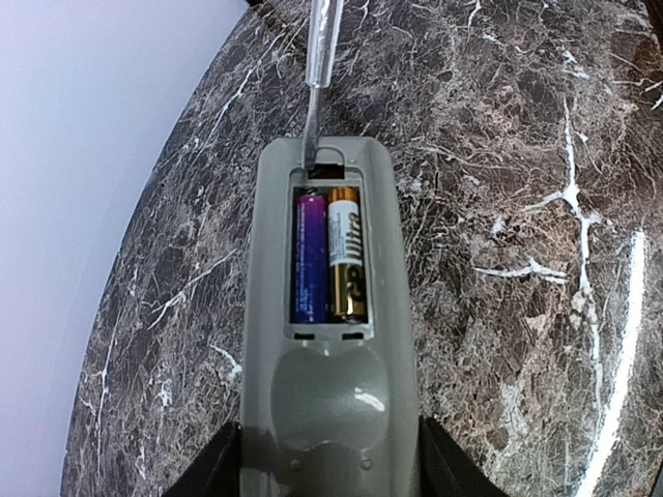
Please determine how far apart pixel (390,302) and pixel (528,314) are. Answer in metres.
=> Approx. 0.178 metres
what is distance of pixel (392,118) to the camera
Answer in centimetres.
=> Approx. 33.7 centimetres
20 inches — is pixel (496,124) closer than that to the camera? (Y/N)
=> Y
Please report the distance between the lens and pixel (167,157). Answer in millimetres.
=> Approx. 538 millimetres
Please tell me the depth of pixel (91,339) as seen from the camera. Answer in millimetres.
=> Approx. 487 millimetres
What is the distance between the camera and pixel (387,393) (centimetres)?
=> Approx. 8.4 centimetres
